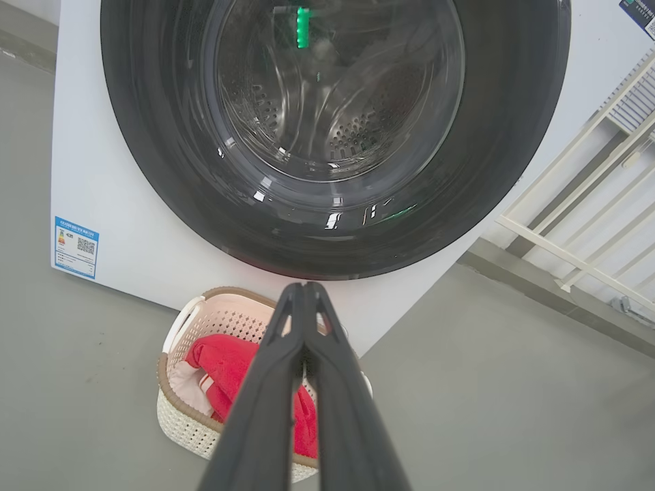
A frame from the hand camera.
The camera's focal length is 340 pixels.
**Question:** What's the z-distance of pixel x=6, y=138 from the camera? Answer in millimeters. Just the number.
**Answer:** 699

**Question:** Give me the direct distance from pixel x=6, y=138 to pixel x=61, y=375. Answer in millimeters. Just the number.
**Answer:** 645

**Question:** Tell me the distance from the viewpoint to pixel x=366, y=269. Answer in millimeters. Just the number.
**Answer:** 473

**Question:** Estimate the distance that separates pixel x=263, y=233 and pixel x=349, y=210. Answer in millimeters. Just the number.
**Answer:** 126

**Question:** What distance is pixel x=481, y=376 from the camera at? Answer in millimeters. Just the number.
**Answer:** 924

**Question:** Check which of pixel x=349, y=210 and pixel x=485, y=121 is farther from the camera.
**Answer:** pixel x=349, y=210

**Question:** How far back from the lens is pixel x=61, y=375? Answer in millimeters. Just the number.
**Answer:** 428

